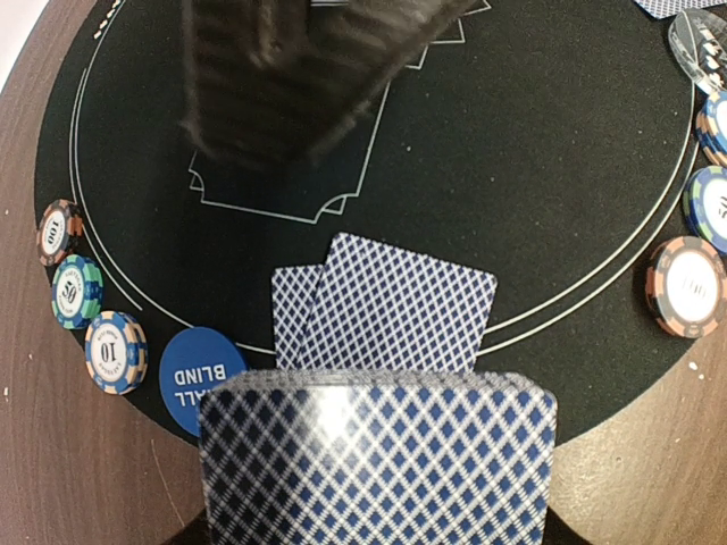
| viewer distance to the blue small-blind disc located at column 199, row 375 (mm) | 148 |
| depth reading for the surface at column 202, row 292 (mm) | 156 |
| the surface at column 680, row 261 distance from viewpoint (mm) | 113 |
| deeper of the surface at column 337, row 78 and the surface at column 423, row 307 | surface at column 423, row 307 |
